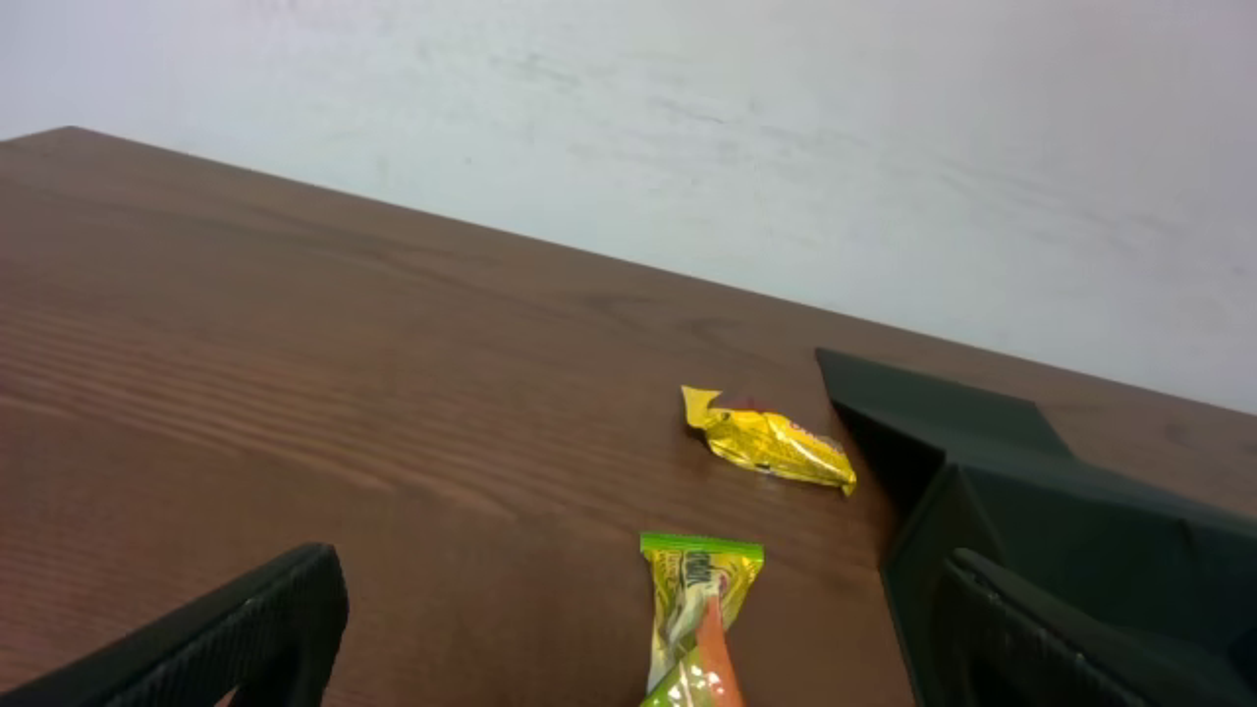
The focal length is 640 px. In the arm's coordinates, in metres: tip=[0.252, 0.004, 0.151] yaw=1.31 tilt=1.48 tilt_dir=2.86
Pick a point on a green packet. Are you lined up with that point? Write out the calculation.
Green packet: pixel (704, 568)
Where the gripper would land if it went straight down: below the picture
Offset right in the picture ≈ 0.062 m
Offset up in the picture ≈ 0.121 m
Picture right, in the arm's axes = (cos(yaw), sin(yaw)) = (cos(1.31), sin(1.31)) = (0.258, 0.966)
Picture up, in the arm's axes = (-sin(yaw), cos(yaw)) = (-0.966, 0.258)
Move = offset right * picture right + offset up * picture up = 0.062 * (0.258, 0.966) + 0.121 * (-0.966, 0.258) = (-0.101, 0.091) m
Goal = tip + move = (0.252, 0.004) + (-0.101, 0.091) = (0.151, 0.095) m
Distance to move = sqrt((-0.101)^2 + 0.091^2) = 0.136 m
Lined up (within 0.02 m)? 0.136 >= 0.02, so no
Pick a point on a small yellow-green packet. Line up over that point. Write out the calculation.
Small yellow-green packet: pixel (757, 438)
Where the gripper would land if it went straight down: below the picture
Offset right in the picture ≈ 0.112 m
Offset up in the picture ≈ 0.243 m
Picture right, in the arm's axes = (cos(yaw), sin(yaw)) = (cos(1.31), sin(1.31)) = (0.258, 0.966)
Picture up, in the arm's axes = (-sin(yaw), cos(yaw)) = (-0.966, 0.258)
Move = offset right * picture right + offset up * picture up = 0.112 * (0.258, 0.966) + 0.243 * (-0.966, 0.258) = (-0.206, 0.171) m
Goal = tip + move = (0.252, 0.004) + (-0.206, 0.171) = (0.046, 0.175) m
Distance to move = sqrt((-0.206)^2 + 0.171^2) = 0.268 m
Lined up already (within 0.02 m)? 0.268 >= 0.02, so no
